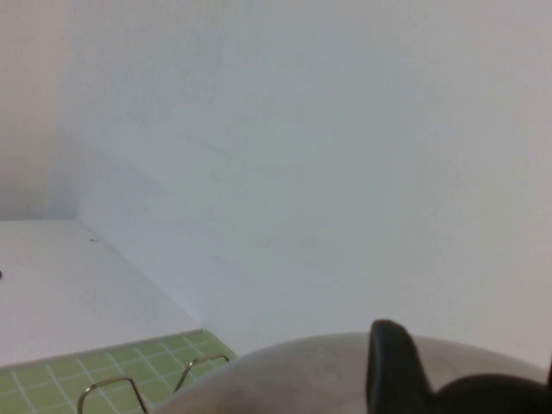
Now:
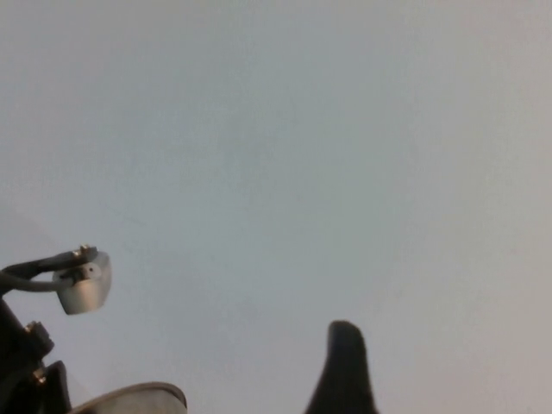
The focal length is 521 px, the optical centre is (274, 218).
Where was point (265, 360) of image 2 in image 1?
[364, 281]
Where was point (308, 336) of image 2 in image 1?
[409, 254]
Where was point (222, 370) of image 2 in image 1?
[321, 293]
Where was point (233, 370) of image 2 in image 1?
[331, 292]
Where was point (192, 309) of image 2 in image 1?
[286, 234]
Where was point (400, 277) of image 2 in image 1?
[515, 182]
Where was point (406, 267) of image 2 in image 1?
[522, 171]
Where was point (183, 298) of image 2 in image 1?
[276, 225]
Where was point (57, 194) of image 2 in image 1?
[146, 131]
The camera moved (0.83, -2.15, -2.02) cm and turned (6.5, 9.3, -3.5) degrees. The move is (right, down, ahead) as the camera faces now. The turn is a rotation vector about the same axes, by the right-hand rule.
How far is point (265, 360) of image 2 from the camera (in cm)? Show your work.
In image 1: (364, 281)
Lens distortion: small
Without the rotation = (364, 281) rotated by (-6.5, -9.3, 3.5) degrees = (274, 344)
Disparity in y = 344 - 360 = -16 px
Pixels from centre = 344 - 218 = 126 px
Depth = (focal length * move down - pixels from centre * move ahead) / disparity = (521 * (-2.15) - 126 * (-2.02)) / (-16) = (-1120.15 - (-254.52)) / (-16) = -865.63 / (-16) = 54.1 cm
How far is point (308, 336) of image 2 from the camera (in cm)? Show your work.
In image 1: (409, 254)
Lens distortion: small
Without the rotation = (409, 254) rotated by (-6.5, -9.3, 3.5) degrees = (319, 318)
Disparity in y = 318 - 336 = -18 px
Pixels from centre = 318 - 218 = 100 px
Depth = (focal length * move down - pixels from centre * move ahead) / disparity = (521 * (-2.15) - 100 * (-2.02)) / (-18) = (-1120.15 - (-202)) / (-18) = -918.15 / (-18) = 51.0 cm
